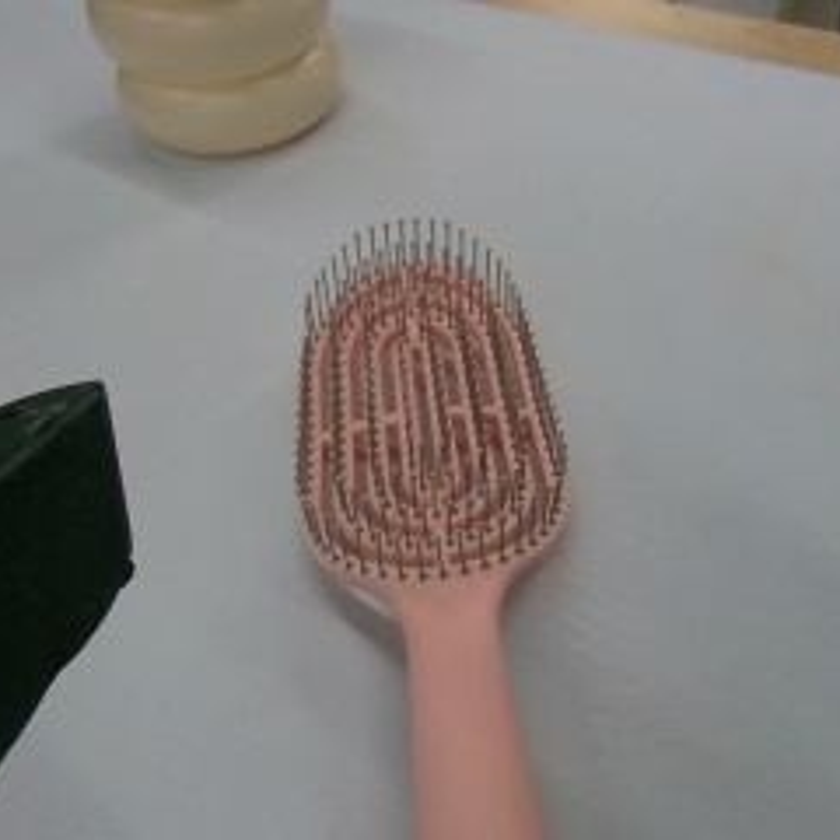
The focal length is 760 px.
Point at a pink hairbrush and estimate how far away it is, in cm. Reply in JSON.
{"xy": [432, 456], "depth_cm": 20.8}
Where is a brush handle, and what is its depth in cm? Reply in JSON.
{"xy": [474, 768], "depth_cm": 14.5}
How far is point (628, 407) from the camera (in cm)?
23.0
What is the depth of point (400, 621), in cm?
16.9
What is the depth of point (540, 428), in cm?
21.4
